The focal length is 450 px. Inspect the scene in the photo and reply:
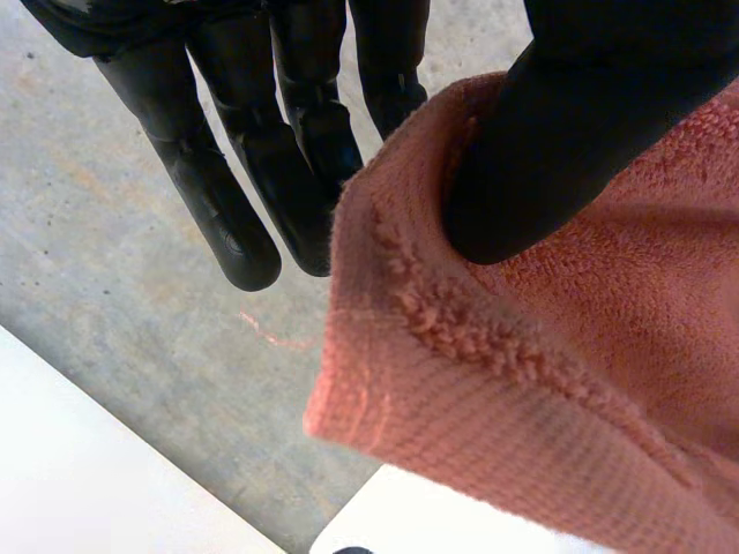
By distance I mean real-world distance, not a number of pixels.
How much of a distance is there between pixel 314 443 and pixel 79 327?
373mm

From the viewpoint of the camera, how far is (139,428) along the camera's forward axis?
0.645 m

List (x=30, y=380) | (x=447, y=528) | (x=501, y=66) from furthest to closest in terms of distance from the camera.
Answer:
(x=501, y=66) → (x=30, y=380) → (x=447, y=528)

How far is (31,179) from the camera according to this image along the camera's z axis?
602 mm

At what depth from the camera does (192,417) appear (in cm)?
65.5

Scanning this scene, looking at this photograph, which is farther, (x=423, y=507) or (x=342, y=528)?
(x=342, y=528)

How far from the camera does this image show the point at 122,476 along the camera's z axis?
0.556 metres

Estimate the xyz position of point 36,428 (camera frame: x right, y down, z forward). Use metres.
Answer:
(-0.386, 0.171, 0.519)

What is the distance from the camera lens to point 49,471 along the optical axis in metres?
0.484

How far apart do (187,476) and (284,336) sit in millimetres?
244

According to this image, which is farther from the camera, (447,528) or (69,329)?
(69,329)

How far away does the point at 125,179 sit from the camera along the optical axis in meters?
0.617

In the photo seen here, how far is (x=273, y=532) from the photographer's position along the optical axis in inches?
26.86

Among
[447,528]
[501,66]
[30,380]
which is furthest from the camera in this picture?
[501,66]

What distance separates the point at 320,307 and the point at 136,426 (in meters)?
0.312

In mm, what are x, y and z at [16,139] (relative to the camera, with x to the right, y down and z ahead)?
(-470, -188, 596)

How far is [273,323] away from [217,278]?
0.332 feet

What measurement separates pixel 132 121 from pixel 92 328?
0.291 meters

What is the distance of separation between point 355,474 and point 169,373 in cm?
31.5

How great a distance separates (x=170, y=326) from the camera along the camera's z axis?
64.1 cm

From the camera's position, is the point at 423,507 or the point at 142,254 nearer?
the point at 423,507

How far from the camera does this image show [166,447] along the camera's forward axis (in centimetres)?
65.3

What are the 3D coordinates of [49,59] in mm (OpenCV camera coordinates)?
(-425, -293, 594)
